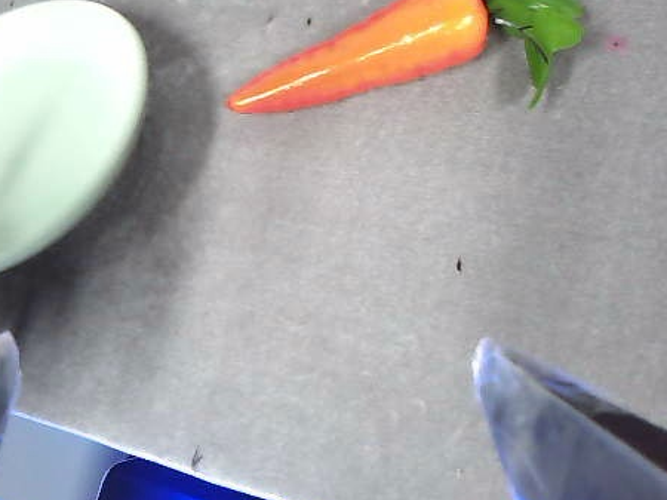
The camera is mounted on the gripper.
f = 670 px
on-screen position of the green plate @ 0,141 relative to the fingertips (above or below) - above
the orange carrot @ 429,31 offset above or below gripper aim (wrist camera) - 4.4 cm up
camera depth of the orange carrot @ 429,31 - 32.4 cm
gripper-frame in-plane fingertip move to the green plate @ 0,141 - 15.2 cm to the left, 2.5 cm down
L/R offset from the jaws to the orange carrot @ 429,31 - 8.6 cm to the right
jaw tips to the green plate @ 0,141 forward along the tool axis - 28.5 cm
